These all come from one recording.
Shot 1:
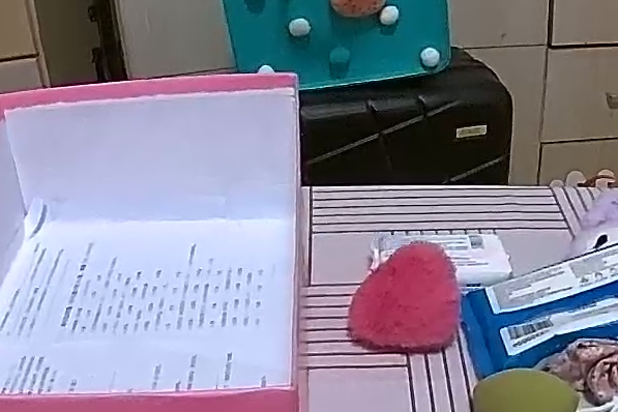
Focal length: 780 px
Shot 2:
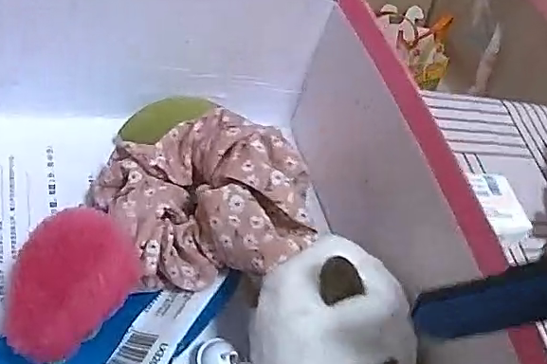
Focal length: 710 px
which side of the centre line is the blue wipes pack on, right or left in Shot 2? left
